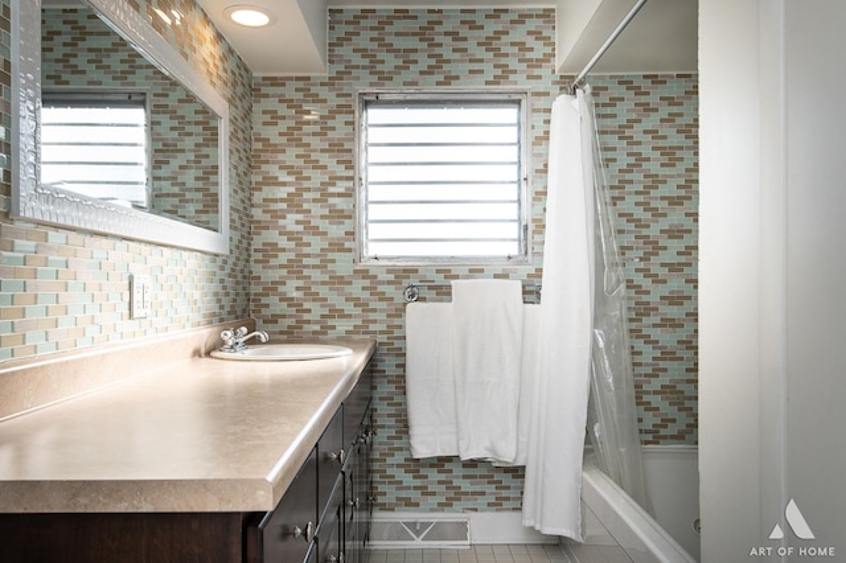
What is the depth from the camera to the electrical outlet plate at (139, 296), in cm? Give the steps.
Edge pixels: (139, 274), (140, 318)
True size across the line of sight ≈ 12.8 cm
Apparent size = √((140 - 139)² + (318 - 274)²) = 44 px
Focal length ≈ 560 px
Distance = focal length × true size / apparent size = 560 × 12.8 / 44 = 162.9 cm
